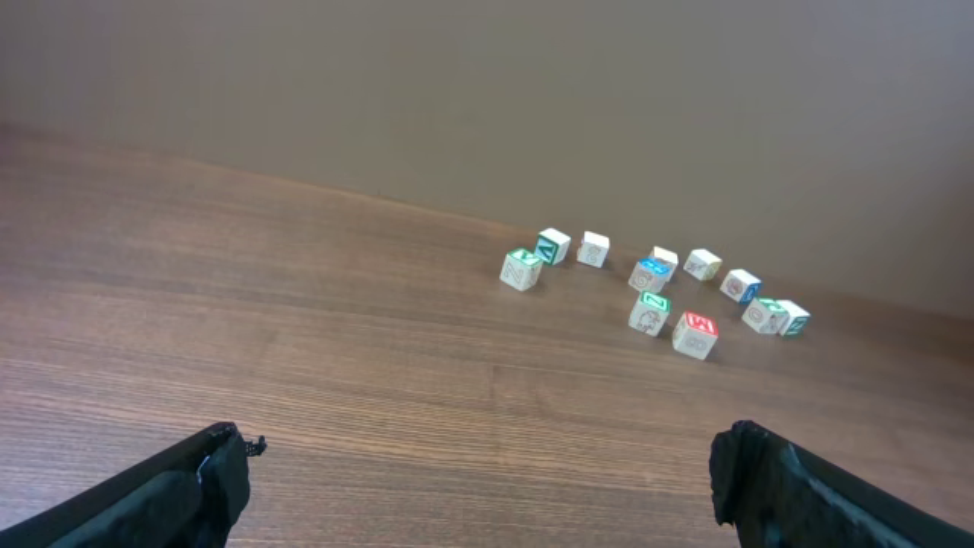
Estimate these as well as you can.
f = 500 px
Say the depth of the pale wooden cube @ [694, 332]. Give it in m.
0.467 metres

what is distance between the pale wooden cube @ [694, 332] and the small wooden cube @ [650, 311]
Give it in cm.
4.5 centimetres

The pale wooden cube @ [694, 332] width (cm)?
3.9 centimetres

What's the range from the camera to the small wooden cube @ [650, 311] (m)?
0.484 metres

